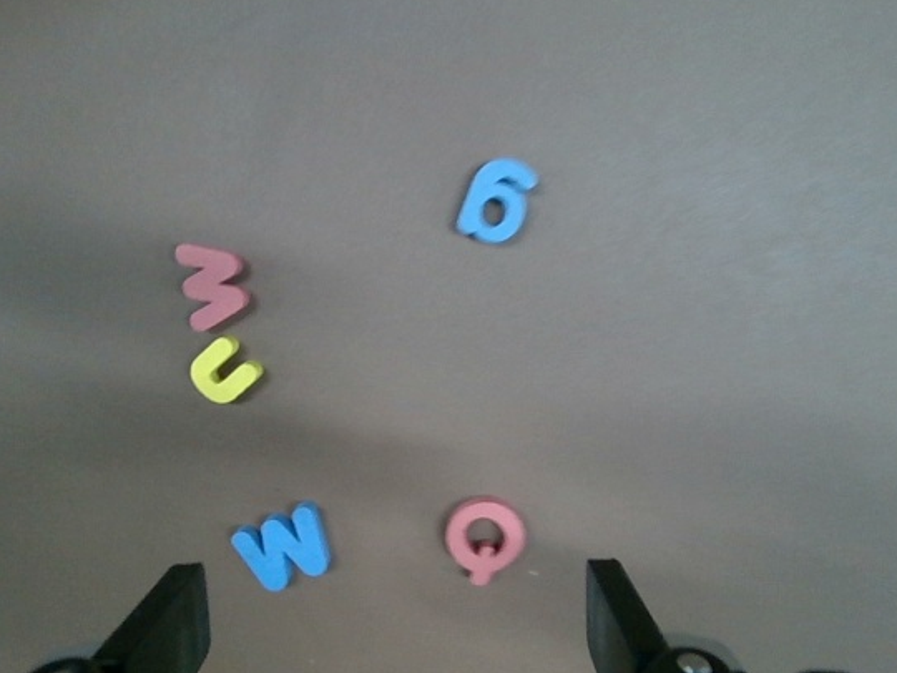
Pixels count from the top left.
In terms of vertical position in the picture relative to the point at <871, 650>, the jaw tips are further up.
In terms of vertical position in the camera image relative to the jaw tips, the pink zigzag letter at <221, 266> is further up.
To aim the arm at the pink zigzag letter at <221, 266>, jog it 7.7 cm left and 7.6 cm up.
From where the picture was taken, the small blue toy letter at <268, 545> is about 27.8 cm away.
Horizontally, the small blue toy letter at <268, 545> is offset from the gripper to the left.
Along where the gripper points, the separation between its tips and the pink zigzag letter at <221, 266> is 10.6 cm.
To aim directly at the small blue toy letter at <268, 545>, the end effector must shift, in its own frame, down.
